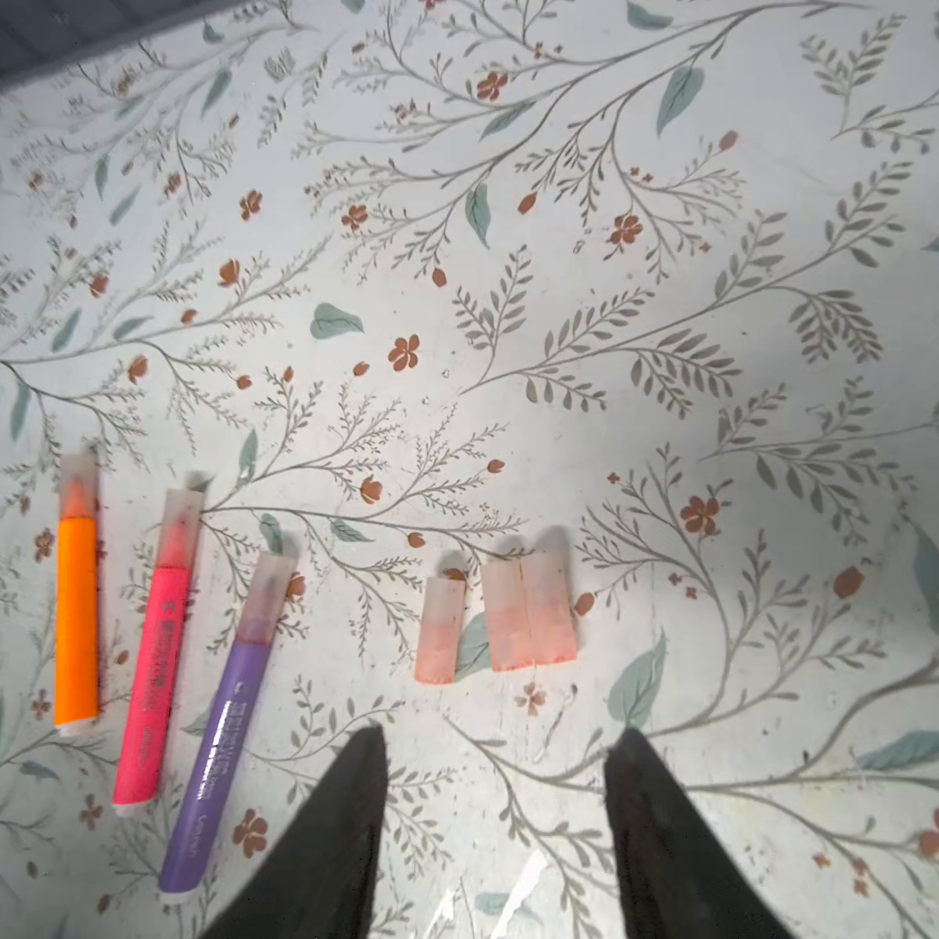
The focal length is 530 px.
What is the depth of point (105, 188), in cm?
34.7
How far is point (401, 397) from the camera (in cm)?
23.7
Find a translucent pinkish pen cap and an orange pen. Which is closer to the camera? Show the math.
Translucent pinkish pen cap: at (184, 503), depth ≈ 25.4 cm
Orange pen: at (80, 467), depth ≈ 28.6 cm
Depths: 25.4 < 28.6
Closer to the camera: translucent pinkish pen cap
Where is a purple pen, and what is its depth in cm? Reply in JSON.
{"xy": [194, 836], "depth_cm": 21.1}
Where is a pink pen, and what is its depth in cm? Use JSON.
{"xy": [137, 780], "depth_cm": 22.6}
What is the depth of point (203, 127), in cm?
32.7
